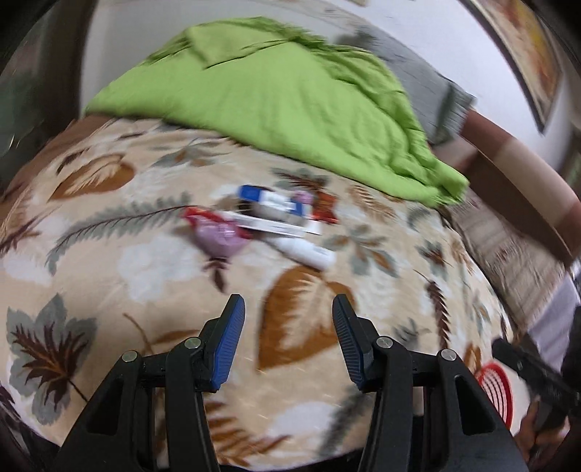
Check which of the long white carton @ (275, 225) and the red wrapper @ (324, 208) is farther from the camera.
The red wrapper is the more distant one.

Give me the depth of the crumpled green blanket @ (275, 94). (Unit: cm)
Estimated at 48.7 centimetres.

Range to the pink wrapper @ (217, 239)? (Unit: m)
Looks like 0.229 metres.

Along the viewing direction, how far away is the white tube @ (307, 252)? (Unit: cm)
It's roughly 29.2 centimetres from the lens.

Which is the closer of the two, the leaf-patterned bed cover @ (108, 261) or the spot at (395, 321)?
The leaf-patterned bed cover @ (108, 261), by the look of it.

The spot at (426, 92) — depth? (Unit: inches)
26.8 inches, roughly.

